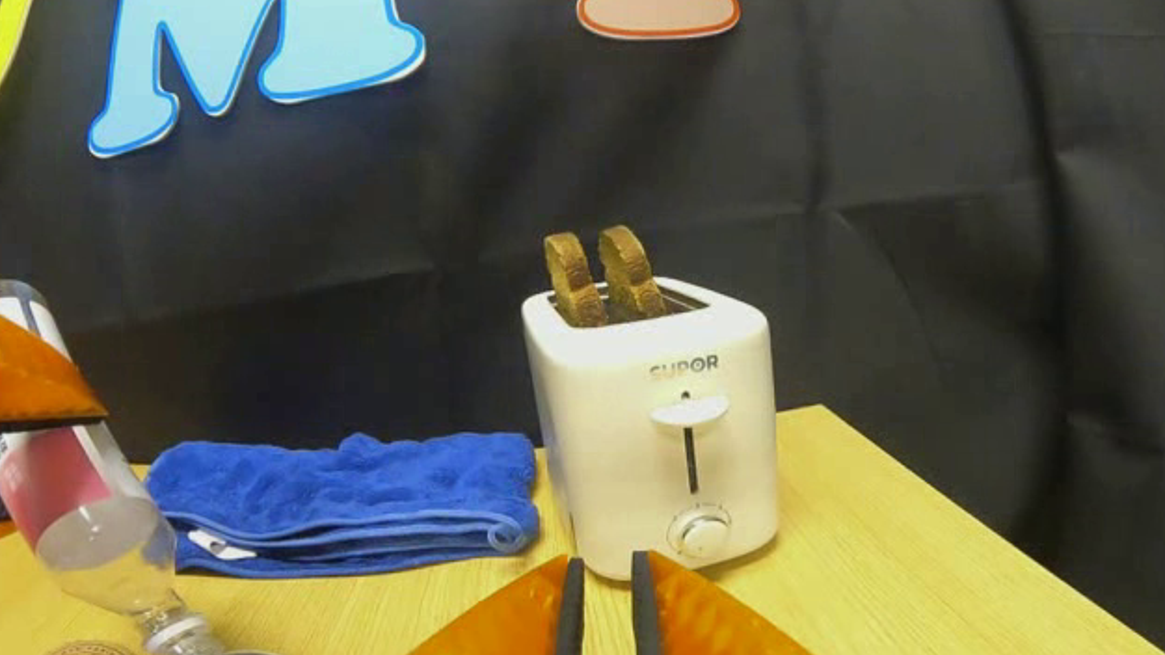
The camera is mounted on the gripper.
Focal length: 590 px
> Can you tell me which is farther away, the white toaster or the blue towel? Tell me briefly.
The blue towel is deeper.
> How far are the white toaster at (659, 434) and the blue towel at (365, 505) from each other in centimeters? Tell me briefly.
23.2 centimetres or so.
